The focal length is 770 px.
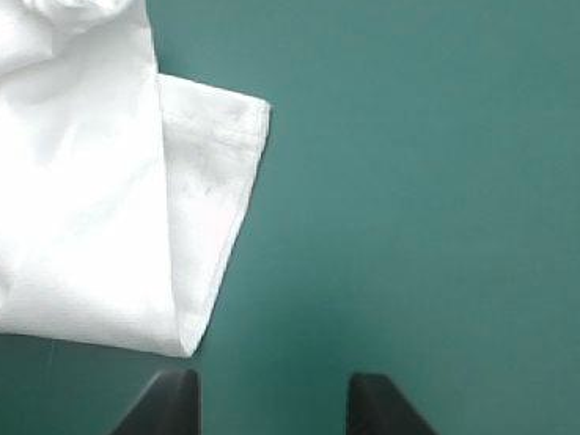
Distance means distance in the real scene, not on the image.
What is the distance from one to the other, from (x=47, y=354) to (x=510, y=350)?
7.58 inches

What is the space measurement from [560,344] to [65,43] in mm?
228

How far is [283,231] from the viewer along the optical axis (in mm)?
332

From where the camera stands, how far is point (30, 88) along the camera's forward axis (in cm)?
30.1

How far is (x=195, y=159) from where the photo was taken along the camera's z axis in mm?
335

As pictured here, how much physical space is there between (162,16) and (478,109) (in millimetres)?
144

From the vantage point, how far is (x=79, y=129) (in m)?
0.314

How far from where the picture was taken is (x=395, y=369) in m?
0.321

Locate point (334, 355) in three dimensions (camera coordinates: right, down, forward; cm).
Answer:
(1.8, 5.8, 32.3)

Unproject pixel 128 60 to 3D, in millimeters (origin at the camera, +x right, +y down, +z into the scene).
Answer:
(-65, -63, 311)

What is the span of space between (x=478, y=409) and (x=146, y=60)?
195 mm

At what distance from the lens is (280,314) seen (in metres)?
0.326

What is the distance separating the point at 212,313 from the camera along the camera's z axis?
1.076 ft

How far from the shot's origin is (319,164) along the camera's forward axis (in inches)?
13.20

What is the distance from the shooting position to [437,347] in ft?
1.057

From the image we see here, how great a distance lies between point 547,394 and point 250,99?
172 mm

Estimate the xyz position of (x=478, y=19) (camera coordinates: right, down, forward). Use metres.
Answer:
(0.081, -0.086, 0.341)

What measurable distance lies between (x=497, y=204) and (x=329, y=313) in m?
0.084
